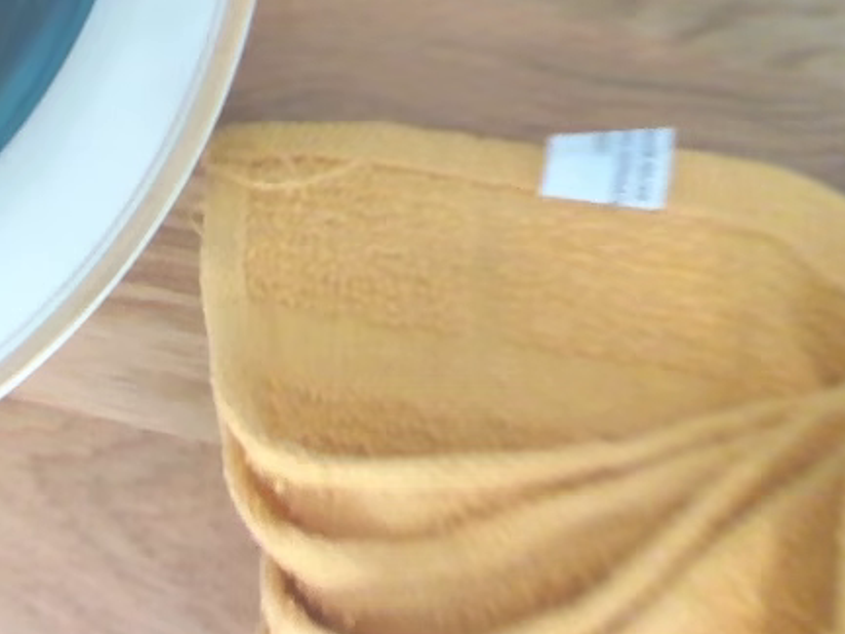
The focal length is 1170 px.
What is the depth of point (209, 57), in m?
0.209
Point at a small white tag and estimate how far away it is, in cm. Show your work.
Pixel: (609, 166)
Endpoints: (545, 169), (672, 169)
Size in the image = 672 − 545 = 127 px
Real size ≈ 2.6 cm
Distance = focal length × real size ÷ size in the image = 1170 × 2.6 ÷ 127 = 24.0 cm
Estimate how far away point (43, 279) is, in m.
0.209
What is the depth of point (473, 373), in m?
0.233
